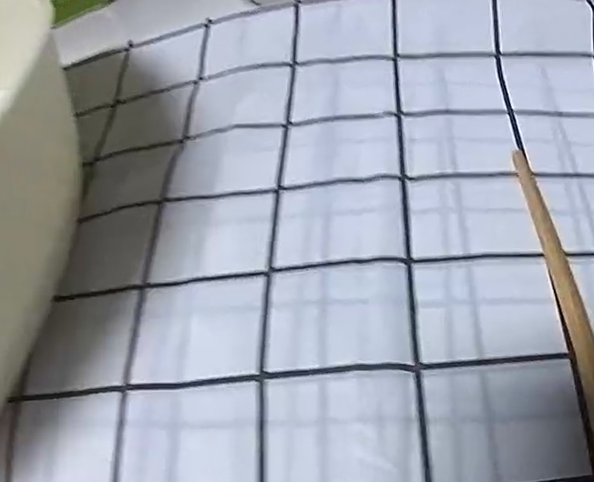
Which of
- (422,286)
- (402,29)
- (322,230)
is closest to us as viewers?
(422,286)

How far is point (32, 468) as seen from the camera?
163mm

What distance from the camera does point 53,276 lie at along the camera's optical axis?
0.638ft

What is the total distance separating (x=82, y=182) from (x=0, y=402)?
0.361ft

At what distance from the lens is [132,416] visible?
0.547 ft

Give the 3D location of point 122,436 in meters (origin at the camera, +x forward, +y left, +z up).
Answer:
(0.163, 0.058, -0.056)

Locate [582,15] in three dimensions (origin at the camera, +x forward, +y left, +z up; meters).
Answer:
(0.229, -0.124, 0.117)

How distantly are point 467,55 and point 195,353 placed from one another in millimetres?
179

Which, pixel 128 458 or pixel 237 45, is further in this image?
pixel 237 45

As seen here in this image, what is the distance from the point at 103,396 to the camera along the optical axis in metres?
0.173

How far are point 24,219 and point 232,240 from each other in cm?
7.6

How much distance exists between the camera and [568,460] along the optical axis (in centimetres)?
13.0

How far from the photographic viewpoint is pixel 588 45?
0.760 ft

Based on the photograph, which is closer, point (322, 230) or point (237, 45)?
point (322, 230)

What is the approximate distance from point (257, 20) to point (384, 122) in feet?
0.320

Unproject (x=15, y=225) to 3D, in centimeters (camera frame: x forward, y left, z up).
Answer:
(16.4, 9.1, 1.1)

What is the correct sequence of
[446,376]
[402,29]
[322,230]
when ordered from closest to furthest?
[446,376], [322,230], [402,29]

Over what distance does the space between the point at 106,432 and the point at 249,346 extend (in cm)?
5.5

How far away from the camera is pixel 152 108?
0.875 feet

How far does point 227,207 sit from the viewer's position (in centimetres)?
21.4

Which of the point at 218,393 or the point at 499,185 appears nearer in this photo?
the point at 218,393

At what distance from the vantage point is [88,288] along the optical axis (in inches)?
8.04

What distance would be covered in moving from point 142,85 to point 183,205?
0.097m
